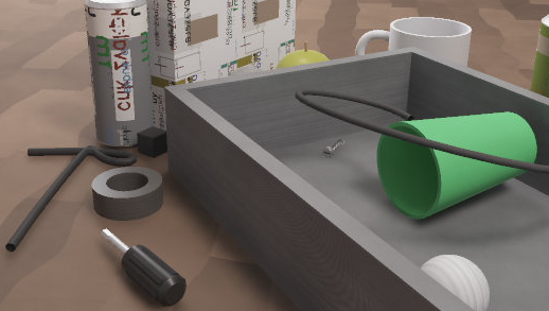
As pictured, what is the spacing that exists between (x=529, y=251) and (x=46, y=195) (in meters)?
0.357

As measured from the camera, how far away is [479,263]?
472 mm

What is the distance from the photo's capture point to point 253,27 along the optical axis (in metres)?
0.715

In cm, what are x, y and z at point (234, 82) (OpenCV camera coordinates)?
(-3.3, -6.1, 58.4)

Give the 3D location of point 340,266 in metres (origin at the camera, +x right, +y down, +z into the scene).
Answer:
(0.035, 0.059, 0.376)

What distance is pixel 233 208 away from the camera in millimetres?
490

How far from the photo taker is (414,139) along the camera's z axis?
1.452 feet

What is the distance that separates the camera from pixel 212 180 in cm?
51.5

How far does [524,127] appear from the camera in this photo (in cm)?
53.8

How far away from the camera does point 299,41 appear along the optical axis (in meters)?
0.971

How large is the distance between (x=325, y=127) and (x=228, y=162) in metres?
0.189

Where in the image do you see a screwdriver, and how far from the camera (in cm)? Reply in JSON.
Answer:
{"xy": [149, 272], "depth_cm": 42.8}

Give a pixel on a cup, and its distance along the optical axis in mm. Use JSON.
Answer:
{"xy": [456, 173], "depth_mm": 492}

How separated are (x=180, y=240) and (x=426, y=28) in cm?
41.6

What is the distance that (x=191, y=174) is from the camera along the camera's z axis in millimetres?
552
